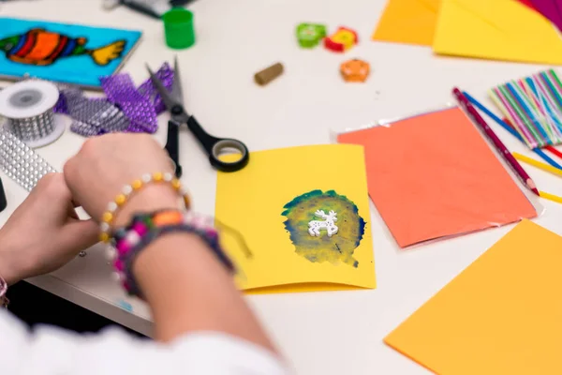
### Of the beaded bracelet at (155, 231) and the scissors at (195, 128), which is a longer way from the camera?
The scissors.

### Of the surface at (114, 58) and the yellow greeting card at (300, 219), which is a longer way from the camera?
The surface at (114, 58).

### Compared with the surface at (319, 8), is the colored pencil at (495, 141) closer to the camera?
Yes.

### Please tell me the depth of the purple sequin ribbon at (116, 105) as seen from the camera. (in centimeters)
85.1 centimeters.

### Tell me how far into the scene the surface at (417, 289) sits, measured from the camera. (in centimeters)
70.6 centimeters.

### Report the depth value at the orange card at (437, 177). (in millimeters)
784 millimeters.

